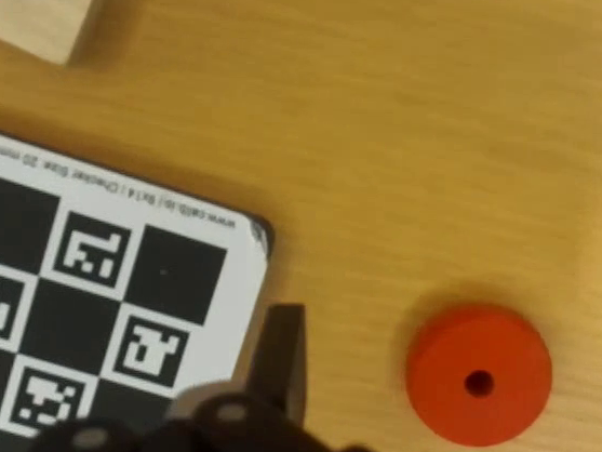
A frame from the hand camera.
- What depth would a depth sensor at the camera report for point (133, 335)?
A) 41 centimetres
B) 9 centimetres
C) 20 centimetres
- C
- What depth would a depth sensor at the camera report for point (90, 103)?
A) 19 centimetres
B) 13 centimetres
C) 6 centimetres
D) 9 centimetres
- A
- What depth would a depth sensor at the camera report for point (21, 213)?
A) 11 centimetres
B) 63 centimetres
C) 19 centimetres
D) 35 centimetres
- C
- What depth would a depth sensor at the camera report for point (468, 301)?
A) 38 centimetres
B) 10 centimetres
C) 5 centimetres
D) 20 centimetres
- D
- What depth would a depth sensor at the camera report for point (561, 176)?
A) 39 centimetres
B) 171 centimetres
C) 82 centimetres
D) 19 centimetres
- D
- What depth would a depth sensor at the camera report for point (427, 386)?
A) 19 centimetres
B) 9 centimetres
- A
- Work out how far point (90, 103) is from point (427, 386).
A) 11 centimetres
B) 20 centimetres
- A
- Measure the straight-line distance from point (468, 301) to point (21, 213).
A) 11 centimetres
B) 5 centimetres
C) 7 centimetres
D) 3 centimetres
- A
